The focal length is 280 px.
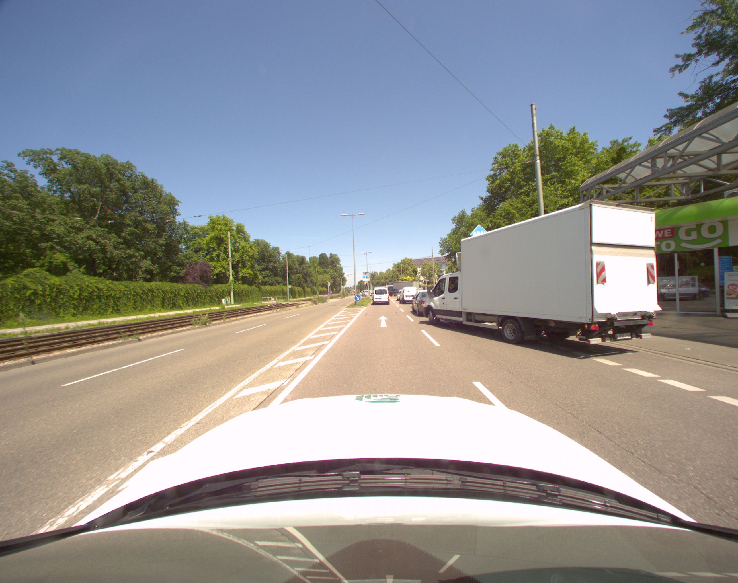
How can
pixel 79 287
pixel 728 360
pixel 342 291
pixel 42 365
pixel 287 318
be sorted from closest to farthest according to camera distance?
1. pixel 728 360
2. pixel 42 365
3. pixel 287 318
4. pixel 79 287
5. pixel 342 291

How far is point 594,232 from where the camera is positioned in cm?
582

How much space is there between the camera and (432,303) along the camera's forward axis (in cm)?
1189

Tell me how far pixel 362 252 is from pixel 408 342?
45052 millimetres

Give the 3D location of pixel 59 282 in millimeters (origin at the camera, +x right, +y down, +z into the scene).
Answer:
(-20821, -490, 18239)

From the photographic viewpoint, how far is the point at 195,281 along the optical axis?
33.0 meters

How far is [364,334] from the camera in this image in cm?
957

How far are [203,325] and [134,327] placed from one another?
4.72 meters

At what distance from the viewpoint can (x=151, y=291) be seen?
25.7 meters

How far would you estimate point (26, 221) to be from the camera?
2053 centimetres

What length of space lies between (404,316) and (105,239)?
3343 centimetres

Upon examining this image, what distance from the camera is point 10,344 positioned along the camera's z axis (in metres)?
10.1

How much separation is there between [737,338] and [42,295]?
3157cm

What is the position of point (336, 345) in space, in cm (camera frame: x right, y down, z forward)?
(-105, 153, 772)

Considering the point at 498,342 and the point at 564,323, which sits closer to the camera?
the point at 564,323

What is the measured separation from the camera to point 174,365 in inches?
237

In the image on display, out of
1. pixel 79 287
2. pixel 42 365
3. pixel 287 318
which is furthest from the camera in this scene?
pixel 79 287

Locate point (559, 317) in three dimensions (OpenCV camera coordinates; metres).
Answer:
(4.32, 0.63, 6.44)

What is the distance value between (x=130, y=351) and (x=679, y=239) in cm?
1908

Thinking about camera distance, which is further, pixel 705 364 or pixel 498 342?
pixel 498 342

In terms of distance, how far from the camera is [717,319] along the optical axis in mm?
9209

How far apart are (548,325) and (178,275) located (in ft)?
130
